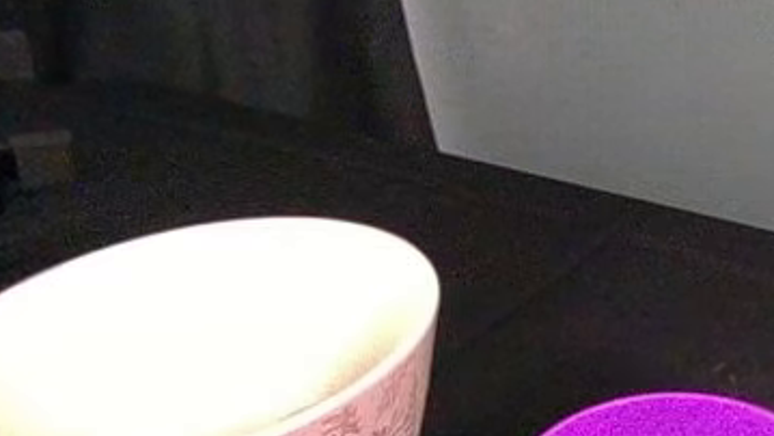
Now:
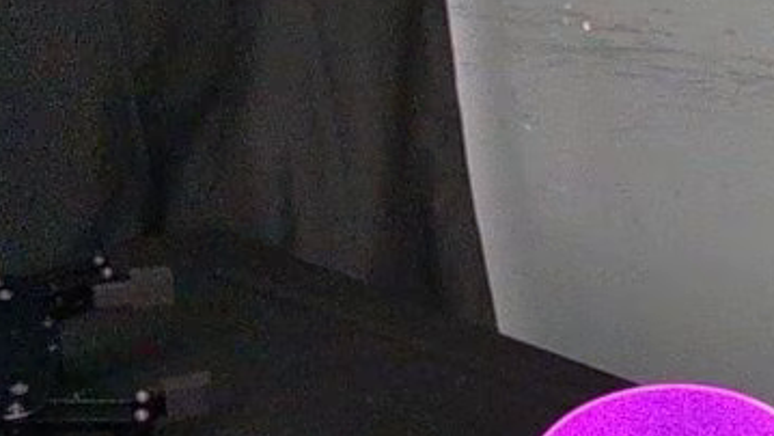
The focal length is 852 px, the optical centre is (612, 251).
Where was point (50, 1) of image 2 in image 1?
out of view
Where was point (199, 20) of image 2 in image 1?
out of view
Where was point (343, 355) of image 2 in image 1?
[264, 177]
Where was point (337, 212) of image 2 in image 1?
[264, 63]
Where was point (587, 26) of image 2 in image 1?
out of view
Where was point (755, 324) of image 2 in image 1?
[716, 157]
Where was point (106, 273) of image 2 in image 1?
out of view
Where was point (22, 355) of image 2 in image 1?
out of view
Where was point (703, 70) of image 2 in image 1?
out of view
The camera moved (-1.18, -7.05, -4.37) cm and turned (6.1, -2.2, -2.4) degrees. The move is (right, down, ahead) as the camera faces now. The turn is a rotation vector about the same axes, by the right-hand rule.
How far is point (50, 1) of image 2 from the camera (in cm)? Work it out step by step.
Same point in image 1: out of view, so can't triangulate
Depth by eye ≈ 72.6 cm
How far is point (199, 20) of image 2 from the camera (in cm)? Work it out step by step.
Same point in image 1: out of view, so can't triangulate
Depth by eye ≈ 81.0 cm
